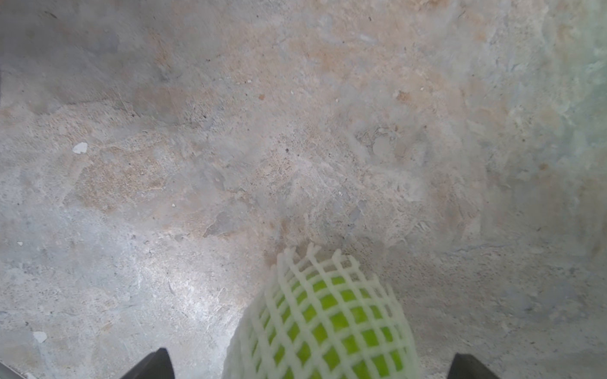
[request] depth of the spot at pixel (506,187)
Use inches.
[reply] 7
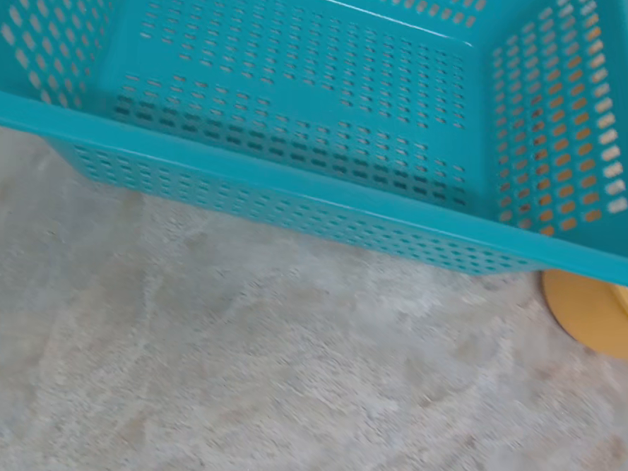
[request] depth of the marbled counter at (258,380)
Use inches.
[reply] 10
